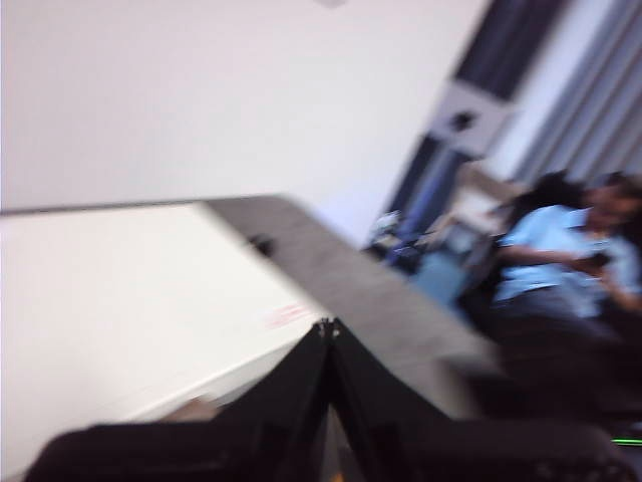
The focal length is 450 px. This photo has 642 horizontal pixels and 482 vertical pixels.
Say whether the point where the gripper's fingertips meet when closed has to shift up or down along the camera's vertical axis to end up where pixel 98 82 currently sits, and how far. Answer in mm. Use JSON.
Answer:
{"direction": "up", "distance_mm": 242}

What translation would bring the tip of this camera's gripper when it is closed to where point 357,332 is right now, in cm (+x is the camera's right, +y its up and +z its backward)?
(4.6, -11.9, -61.8)

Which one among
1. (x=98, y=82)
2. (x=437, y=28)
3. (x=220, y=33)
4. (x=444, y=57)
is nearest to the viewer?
(x=98, y=82)

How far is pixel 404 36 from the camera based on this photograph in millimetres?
1080

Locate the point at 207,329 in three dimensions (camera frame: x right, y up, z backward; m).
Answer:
(-0.092, -0.067, -0.346)

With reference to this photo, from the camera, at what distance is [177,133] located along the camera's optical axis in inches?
29.31

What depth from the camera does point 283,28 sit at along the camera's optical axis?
790 mm

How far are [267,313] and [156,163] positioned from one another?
46.4 centimetres

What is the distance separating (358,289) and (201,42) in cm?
49.3

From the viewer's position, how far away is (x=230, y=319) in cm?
36.5

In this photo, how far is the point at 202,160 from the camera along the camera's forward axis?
0.814 meters

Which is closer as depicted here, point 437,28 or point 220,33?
point 220,33

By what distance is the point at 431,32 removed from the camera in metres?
1.175

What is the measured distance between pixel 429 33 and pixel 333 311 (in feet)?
2.641

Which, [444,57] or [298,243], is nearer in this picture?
[298,243]

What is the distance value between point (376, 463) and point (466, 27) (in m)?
1.466

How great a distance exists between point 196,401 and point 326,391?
215mm

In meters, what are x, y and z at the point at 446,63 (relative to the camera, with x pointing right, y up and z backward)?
(0.343, 0.516, -1.327)

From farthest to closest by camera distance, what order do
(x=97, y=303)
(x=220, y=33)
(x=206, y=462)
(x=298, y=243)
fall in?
1. (x=298, y=243)
2. (x=220, y=33)
3. (x=97, y=303)
4. (x=206, y=462)

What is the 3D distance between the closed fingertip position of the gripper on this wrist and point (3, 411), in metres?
0.208

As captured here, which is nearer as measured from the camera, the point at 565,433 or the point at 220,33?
the point at 565,433

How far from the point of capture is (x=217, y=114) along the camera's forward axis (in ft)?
2.569

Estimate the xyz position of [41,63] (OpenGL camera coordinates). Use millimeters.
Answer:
(-347, 215, -551)

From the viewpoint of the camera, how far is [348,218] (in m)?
1.328

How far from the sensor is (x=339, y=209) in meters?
1.263

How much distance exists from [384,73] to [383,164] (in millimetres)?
294

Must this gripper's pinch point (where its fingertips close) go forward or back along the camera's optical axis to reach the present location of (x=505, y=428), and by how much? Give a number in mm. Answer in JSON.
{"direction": "back", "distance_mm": 68}
